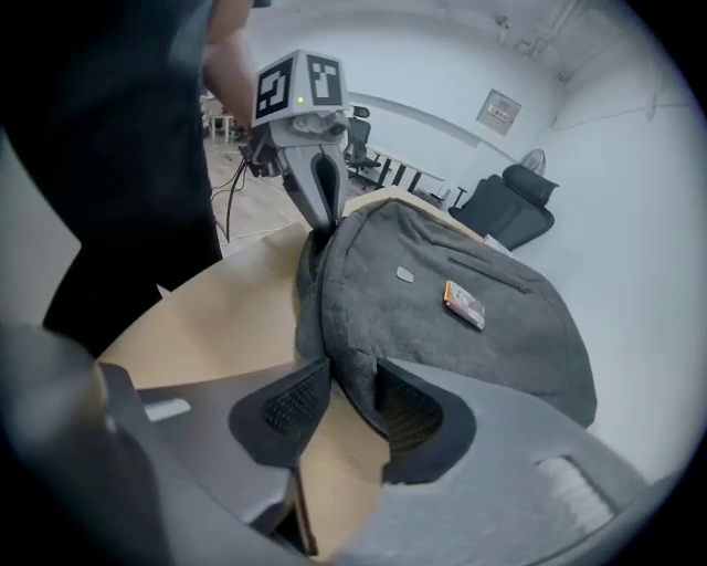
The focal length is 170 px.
(1) I'd like the distance from the camera to the surface at [206, 283]. (Unit: m)
Solution: ~0.151 metres
(2) If you measured straight from the surface at [245, 339] to the surface at [297, 397] with a ruler, what would you get (m)?
Solution: ~0.095 metres
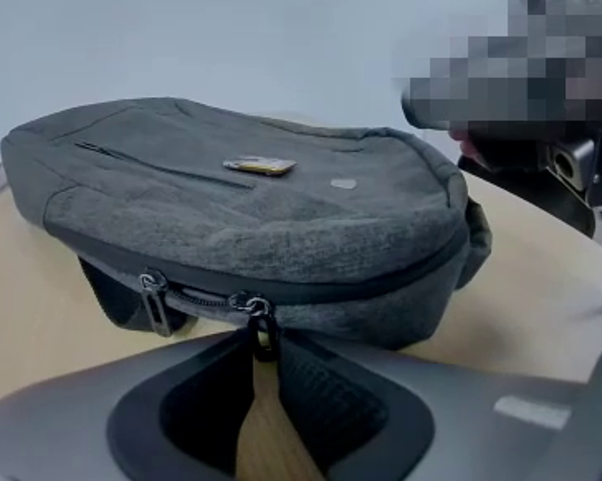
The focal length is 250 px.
(3) I'd like the distance from the camera to the surface at [202, 258]. (Unit: m)
Solution: ~0.104 metres
(4) If you measured straight from the surface at [296, 311] to the surface at [40, 147] with a ruler, what would you get (m)?
Solution: ~0.253 metres
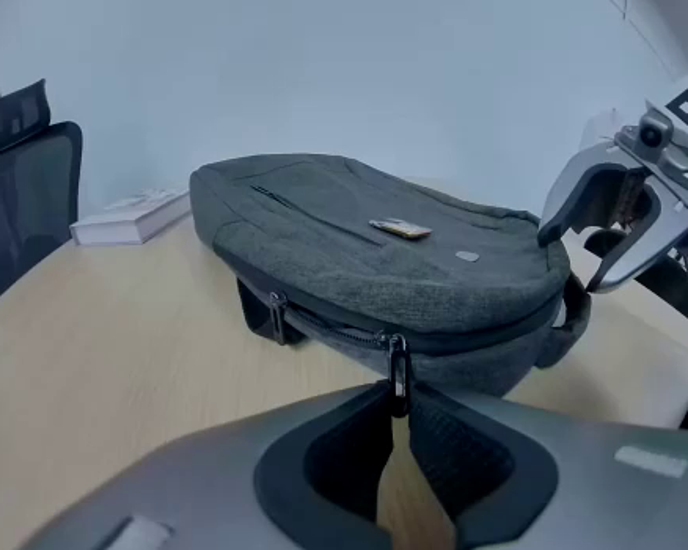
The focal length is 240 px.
(5) I'd like the distance from the camera to the surface at [340, 73]. (Unit: m)
Solution: ~0.685 metres
(6) If you measured straight from the surface at [465, 76] to the surface at [325, 299] with a ruler, what would you get (m)?
Solution: ~1.070 metres
